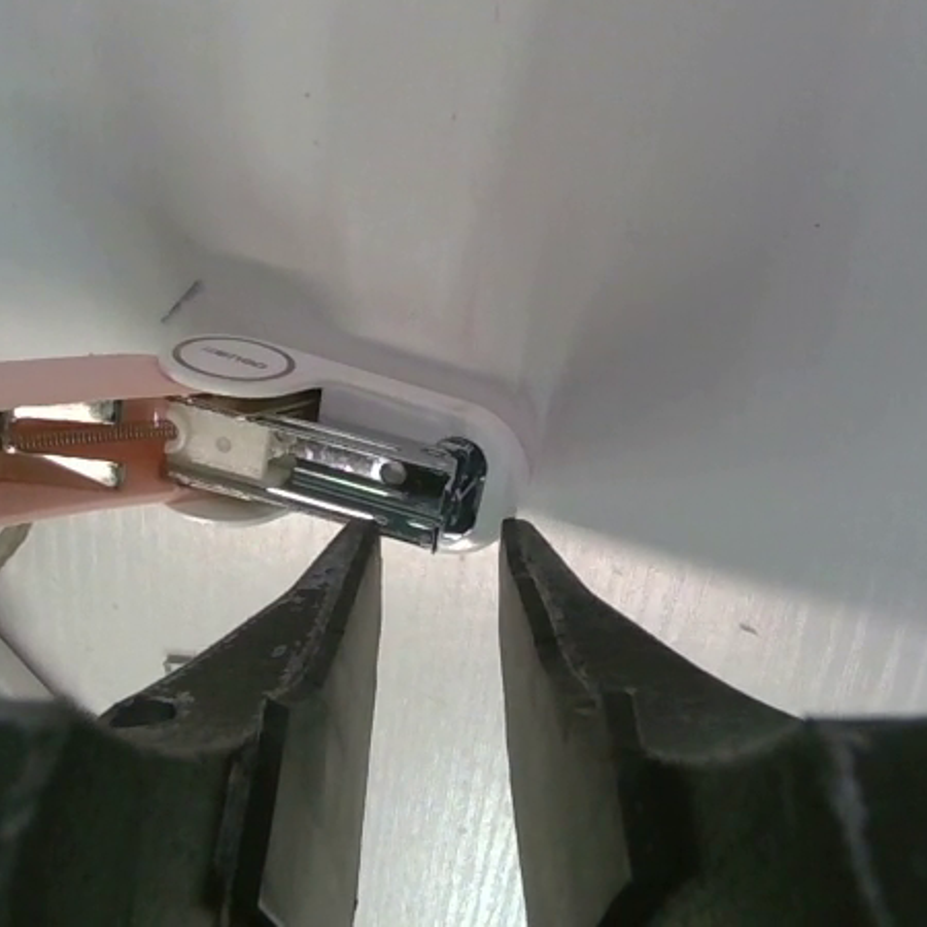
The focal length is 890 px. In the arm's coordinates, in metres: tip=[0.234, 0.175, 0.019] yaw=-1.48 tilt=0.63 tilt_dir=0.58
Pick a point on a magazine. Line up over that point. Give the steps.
Magazine: at (340, 470)
Where the gripper would land: (437, 535)
Offset right in the image ≈ -0.016 m
Offset up in the image ≈ 0.011 m
Image right, in the arm's axes = (cos(yaw), sin(yaw)) = (cos(-1.48), sin(-1.48)) = (0.091, -0.996)
Image up, in the arm's axes = (-sin(yaw), cos(yaw)) = (0.996, 0.091)
Move = offset right · image right + offset up · image up = -0.016 · (0.091, -0.996) + 0.011 · (0.996, 0.091) = (0.009, 0.017) m
Goal = tip + move = (0.234, 0.175) + (0.009, 0.017) = (0.243, 0.192) m
Distance to move = √(0.009² + 0.017²) = 0.019 m
Lined up before moving (within 0.02 m)? 0.019 < 0.02, so yes
